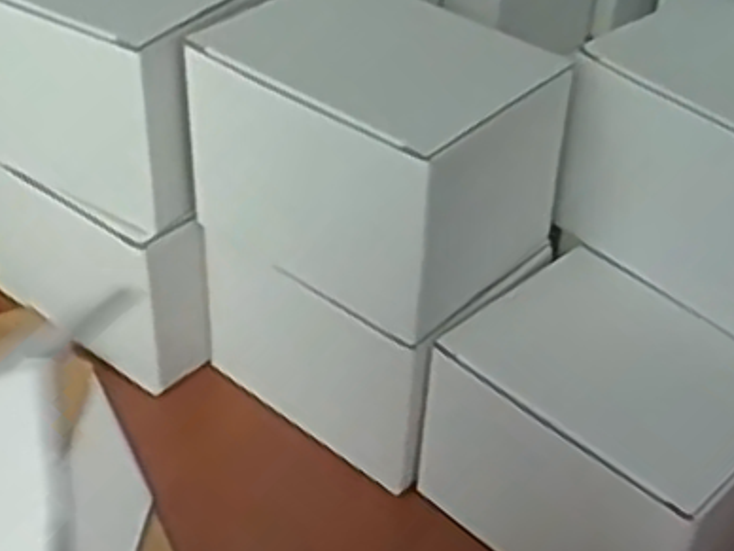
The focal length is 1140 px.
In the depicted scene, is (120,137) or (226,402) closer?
(120,137)

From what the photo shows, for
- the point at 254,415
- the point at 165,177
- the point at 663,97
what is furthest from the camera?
the point at 254,415

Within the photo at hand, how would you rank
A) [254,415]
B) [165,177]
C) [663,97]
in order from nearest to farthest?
1. [663,97]
2. [165,177]
3. [254,415]

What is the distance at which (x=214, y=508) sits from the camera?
0.51m

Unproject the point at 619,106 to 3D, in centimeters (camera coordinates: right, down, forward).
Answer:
(9.6, -6.4, 42.8)

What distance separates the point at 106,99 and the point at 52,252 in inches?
3.88

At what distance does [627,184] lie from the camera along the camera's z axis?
44.0 cm

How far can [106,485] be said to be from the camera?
0.46 meters

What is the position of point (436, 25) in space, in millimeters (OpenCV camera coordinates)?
(27, -98, 445)

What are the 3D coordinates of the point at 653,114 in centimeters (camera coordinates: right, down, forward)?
(10.6, -6.0, 41.6)

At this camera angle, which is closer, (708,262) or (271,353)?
(708,262)

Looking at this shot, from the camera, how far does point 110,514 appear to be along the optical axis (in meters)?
0.45

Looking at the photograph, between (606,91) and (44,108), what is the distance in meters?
0.22

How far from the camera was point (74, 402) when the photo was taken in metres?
0.48

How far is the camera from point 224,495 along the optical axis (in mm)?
508

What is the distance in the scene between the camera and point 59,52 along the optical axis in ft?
1.41

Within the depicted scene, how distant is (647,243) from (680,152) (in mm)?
43

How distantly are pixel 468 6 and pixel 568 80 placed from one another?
5.26 inches

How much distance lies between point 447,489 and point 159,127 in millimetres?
180

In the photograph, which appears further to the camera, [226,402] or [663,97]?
[226,402]

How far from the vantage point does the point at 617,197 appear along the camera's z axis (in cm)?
44.6

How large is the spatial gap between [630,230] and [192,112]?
0.578ft

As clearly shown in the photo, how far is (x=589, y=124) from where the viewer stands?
44.2cm
